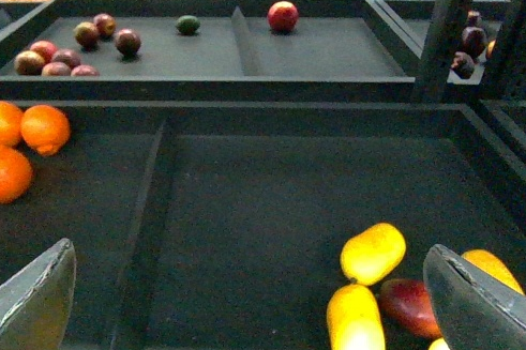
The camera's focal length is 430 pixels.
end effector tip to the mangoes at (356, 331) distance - 17.5 in
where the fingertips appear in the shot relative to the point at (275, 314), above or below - above
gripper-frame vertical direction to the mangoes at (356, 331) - down
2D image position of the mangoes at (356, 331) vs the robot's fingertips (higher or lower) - lower
